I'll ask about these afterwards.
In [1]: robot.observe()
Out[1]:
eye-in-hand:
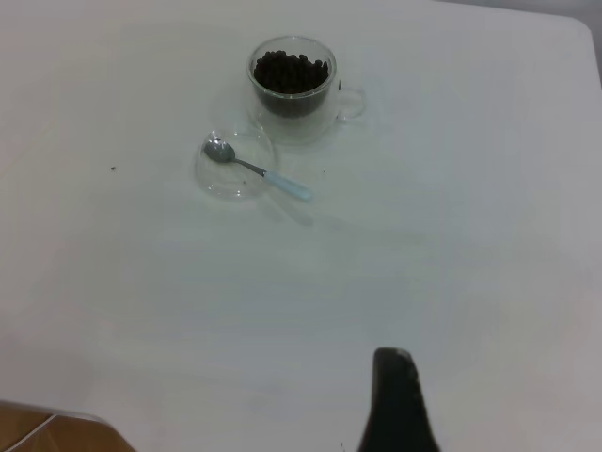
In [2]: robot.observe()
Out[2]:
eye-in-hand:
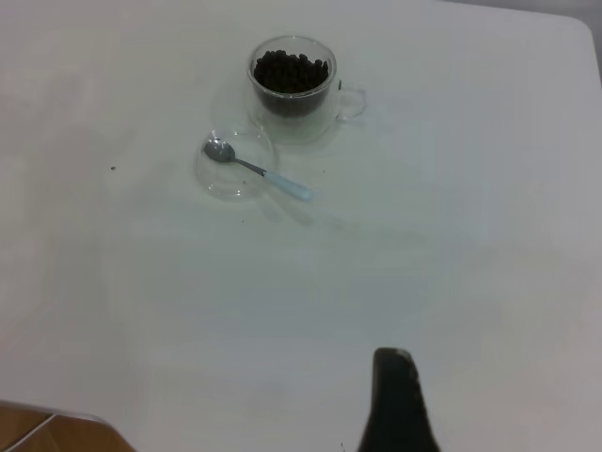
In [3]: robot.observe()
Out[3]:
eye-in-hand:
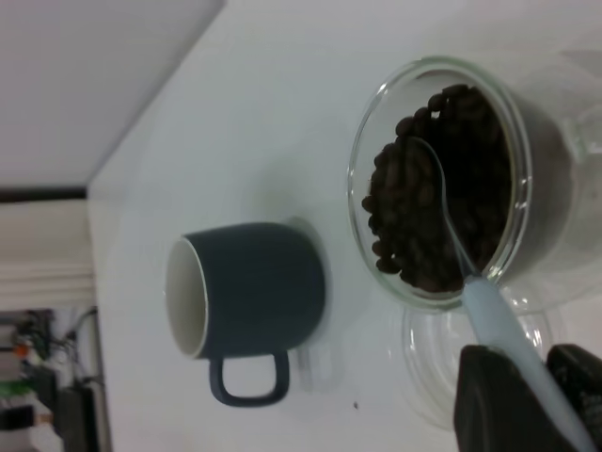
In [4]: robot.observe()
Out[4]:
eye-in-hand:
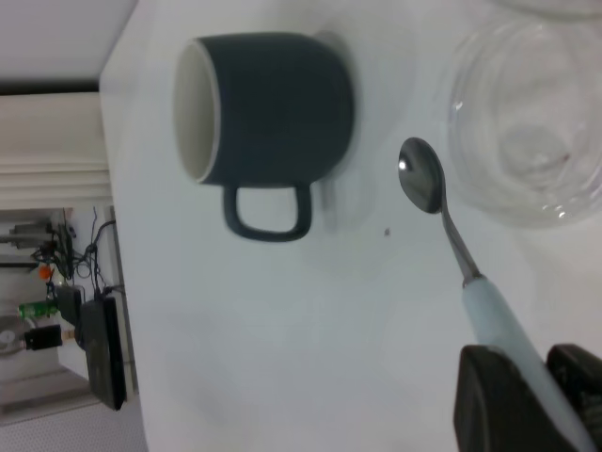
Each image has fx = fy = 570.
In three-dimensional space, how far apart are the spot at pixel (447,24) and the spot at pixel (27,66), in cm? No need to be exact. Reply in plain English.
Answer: Around 73 cm, point to point.
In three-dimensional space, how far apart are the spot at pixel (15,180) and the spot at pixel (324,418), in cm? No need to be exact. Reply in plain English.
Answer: I get 65 cm.
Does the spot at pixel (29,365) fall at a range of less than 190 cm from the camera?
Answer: no
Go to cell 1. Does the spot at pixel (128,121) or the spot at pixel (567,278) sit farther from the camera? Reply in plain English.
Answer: I think the spot at pixel (128,121).
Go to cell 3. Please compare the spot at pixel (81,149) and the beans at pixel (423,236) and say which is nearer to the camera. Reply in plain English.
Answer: The beans at pixel (423,236), I think.
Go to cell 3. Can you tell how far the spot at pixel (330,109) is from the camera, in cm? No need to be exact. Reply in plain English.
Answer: 38 cm, roughly.
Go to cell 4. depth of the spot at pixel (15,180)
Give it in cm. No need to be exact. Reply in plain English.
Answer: Looks like 85 cm.
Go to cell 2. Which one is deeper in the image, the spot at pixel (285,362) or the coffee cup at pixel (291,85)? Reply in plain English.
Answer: The coffee cup at pixel (291,85).
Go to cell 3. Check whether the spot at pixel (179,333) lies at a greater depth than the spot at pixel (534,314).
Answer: yes
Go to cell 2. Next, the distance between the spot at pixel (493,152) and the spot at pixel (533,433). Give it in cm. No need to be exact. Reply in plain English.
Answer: Close to 28 cm.
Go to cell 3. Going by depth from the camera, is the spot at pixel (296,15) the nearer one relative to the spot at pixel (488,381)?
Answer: no
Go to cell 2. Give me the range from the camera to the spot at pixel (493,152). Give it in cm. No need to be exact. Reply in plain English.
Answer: Roughly 60 cm from the viewpoint.
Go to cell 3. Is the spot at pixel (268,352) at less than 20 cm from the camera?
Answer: no
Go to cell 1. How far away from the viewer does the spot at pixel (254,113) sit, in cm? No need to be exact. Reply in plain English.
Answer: Close to 61 cm.
